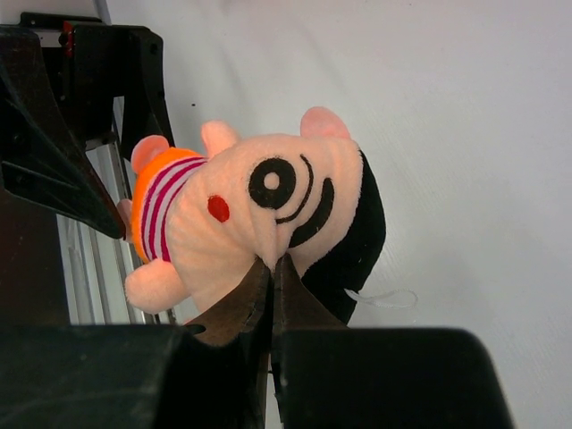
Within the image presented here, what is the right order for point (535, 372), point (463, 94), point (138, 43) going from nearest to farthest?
point (138, 43) → point (535, 372) → point (463, 94)

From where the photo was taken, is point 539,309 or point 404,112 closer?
point 539,309

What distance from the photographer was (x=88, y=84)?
0.777 ft

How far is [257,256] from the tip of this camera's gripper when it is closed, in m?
0.009

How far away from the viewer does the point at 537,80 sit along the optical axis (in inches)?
14.03

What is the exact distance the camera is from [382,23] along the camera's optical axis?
423mm

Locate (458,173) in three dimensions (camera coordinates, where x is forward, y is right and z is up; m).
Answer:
(0.347, 0.168, 0.043)

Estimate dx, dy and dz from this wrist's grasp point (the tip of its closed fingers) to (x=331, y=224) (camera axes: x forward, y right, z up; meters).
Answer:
(0.000, 0.023, 0.016)

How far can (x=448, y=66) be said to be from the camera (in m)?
0.385

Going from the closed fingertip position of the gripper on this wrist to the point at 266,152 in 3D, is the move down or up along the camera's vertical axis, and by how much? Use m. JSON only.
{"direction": "up", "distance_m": 0.045}

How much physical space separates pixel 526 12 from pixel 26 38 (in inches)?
18.24

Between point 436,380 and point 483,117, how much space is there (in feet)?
1.297

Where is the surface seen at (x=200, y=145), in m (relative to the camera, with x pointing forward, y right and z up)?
(0.431, -0.107, 0.088)

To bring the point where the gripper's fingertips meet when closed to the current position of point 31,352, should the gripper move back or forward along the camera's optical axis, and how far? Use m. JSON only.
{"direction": "back", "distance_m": 0.117}

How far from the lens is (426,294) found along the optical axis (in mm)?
321

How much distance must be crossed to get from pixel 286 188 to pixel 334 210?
24mm

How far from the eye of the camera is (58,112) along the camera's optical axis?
7.86 inches

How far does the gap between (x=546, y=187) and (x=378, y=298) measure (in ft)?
0.616

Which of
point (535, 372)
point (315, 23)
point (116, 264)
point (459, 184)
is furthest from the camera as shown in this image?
point (315, 23)

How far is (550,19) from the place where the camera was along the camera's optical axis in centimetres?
37.3

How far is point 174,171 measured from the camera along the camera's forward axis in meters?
0.195

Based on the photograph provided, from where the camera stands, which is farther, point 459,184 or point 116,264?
point 116,264

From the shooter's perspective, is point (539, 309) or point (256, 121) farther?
point (256, 121)

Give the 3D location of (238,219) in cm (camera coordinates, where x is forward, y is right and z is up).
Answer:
(14.3, -2.0, -0.1)

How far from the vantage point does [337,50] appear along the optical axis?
0.427 metres

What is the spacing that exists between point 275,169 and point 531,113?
1.096ft

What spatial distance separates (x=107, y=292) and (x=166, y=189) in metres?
0.270
